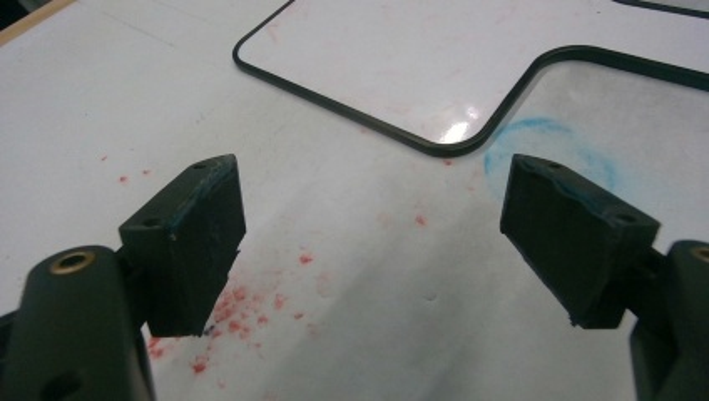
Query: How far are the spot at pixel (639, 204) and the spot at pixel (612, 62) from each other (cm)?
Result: Around 7.2 cm
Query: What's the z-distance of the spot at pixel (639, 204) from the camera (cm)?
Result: Around 12.5 cm
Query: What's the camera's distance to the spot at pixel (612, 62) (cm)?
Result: Around 15.8 cm
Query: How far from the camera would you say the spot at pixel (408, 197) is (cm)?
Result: Around 14.4 cm
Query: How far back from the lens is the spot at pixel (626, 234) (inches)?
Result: Around 2.6 in
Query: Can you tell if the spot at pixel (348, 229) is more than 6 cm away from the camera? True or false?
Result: True
